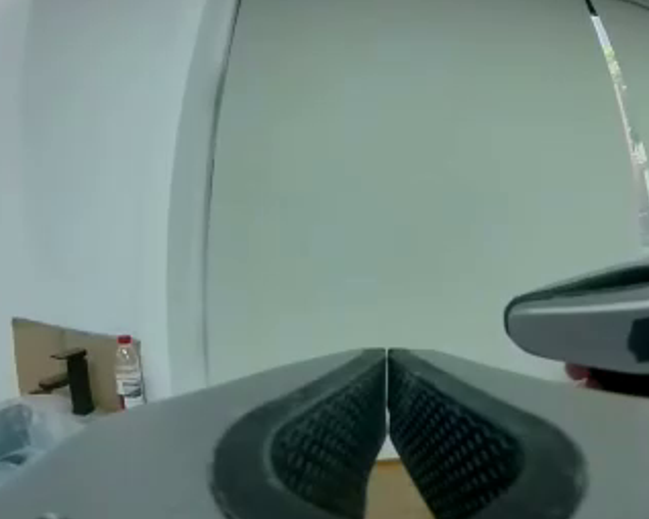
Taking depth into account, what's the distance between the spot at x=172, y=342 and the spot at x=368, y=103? It comes to 0.968 m.
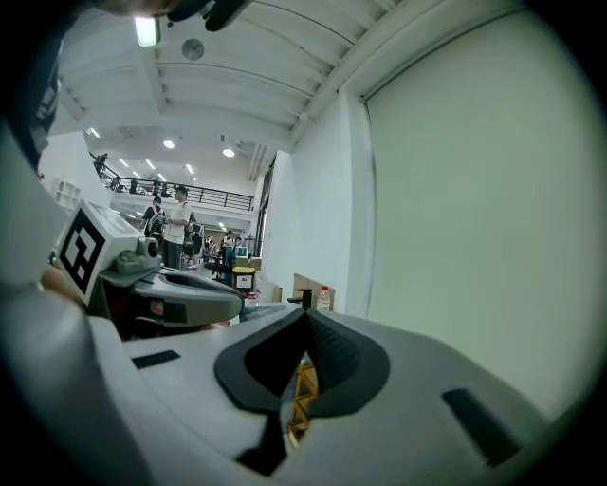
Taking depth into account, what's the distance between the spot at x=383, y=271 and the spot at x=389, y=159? It comes to 0.667 m.
